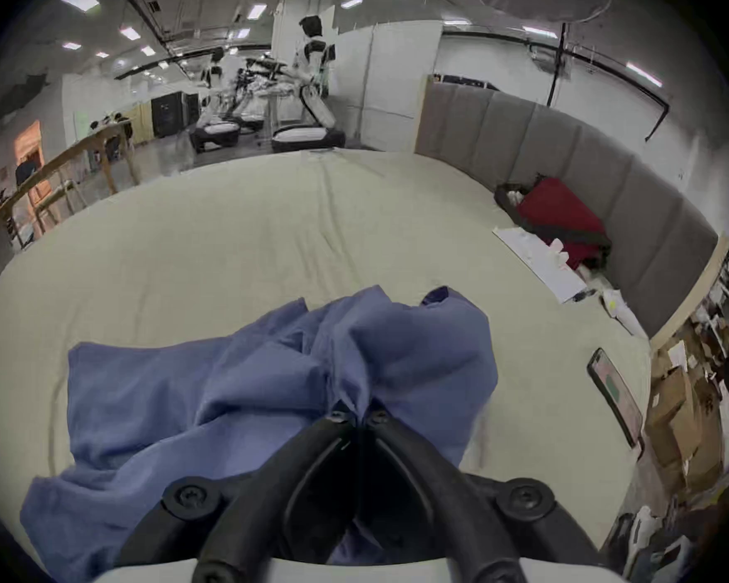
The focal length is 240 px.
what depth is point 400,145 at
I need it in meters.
2.351 meters
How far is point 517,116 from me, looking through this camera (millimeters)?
484 millimeters
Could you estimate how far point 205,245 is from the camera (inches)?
11.2 inches
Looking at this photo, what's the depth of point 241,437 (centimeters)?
11.6 centimeters
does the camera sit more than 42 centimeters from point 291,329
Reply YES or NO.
NO
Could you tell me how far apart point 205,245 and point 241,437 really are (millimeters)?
278 millimeters
